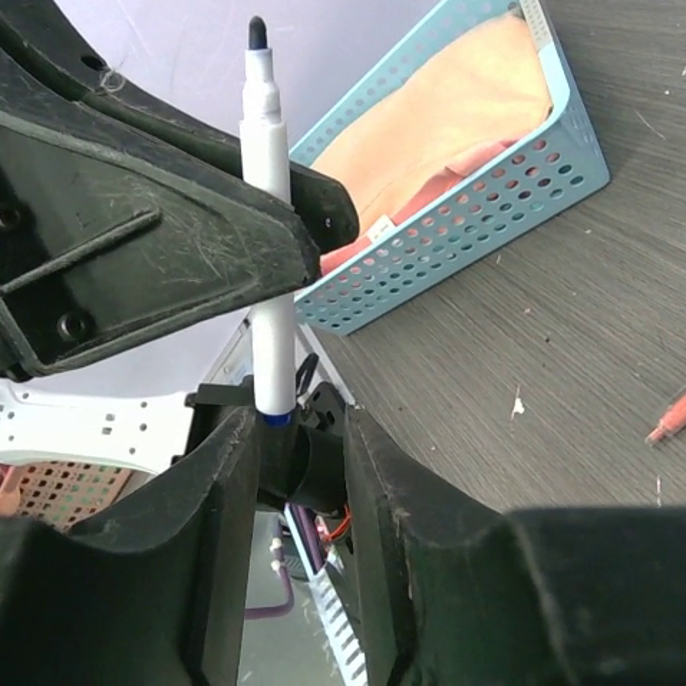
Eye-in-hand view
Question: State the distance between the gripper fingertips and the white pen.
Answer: 74 millimeters

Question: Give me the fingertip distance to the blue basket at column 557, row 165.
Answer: 295 millimeters

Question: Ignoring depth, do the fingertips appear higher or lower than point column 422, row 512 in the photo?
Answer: higher

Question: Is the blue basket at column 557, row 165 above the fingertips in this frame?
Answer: yes

